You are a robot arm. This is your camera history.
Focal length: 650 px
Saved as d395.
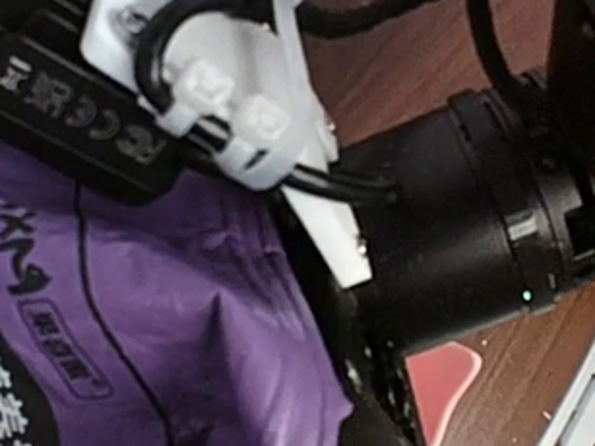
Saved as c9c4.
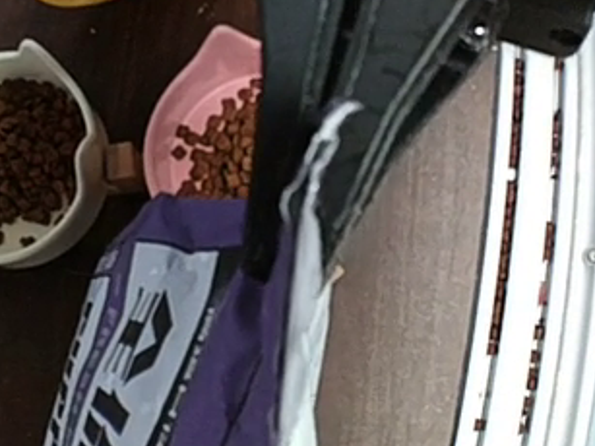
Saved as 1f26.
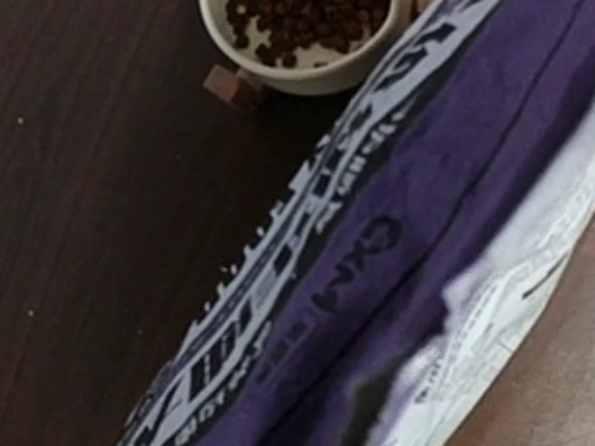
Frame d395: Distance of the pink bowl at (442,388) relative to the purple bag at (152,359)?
~246 mm

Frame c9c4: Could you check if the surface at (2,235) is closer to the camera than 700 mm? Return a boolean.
true

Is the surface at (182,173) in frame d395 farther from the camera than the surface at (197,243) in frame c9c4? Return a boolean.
false

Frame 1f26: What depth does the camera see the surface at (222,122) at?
~413 mm

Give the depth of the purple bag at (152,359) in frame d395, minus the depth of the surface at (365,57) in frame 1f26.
-248 mm

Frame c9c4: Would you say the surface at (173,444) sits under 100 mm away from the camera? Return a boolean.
false

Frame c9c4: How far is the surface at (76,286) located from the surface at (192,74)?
~148 mm

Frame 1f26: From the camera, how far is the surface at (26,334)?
~437 mm

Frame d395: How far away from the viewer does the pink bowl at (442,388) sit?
~313 mm

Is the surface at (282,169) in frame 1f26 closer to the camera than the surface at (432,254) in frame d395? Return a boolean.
false

